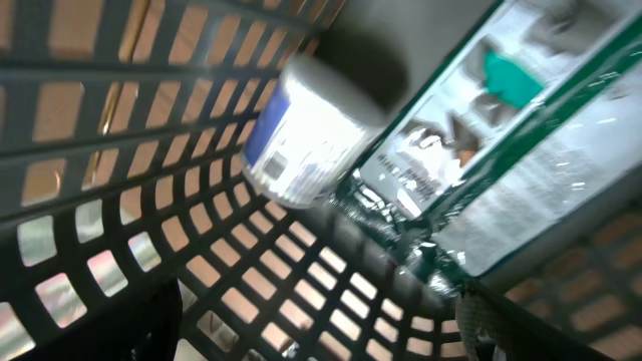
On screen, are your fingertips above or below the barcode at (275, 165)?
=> below
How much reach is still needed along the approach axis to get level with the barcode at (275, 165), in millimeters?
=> about 131 millimeters
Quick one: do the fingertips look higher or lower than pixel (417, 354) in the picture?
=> higher
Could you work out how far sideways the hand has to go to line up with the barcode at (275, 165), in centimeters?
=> left by 3.2 centimeters
